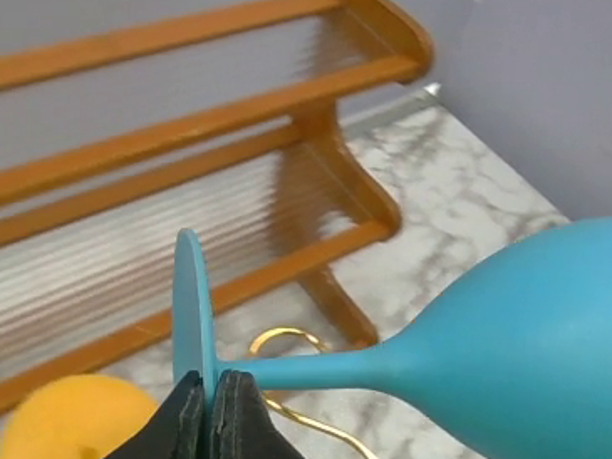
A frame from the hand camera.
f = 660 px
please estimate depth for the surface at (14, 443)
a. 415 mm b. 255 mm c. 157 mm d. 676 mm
b. 255 mm
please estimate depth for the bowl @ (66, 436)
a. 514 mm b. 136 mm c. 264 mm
c. 264 mm
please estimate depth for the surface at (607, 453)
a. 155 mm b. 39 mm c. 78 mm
a. 155 mm
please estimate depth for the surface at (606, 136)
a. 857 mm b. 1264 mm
a. 857 mm
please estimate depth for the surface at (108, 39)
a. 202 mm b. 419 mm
b. 419 mm
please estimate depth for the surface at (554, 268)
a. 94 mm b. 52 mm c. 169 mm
c. 169 mm
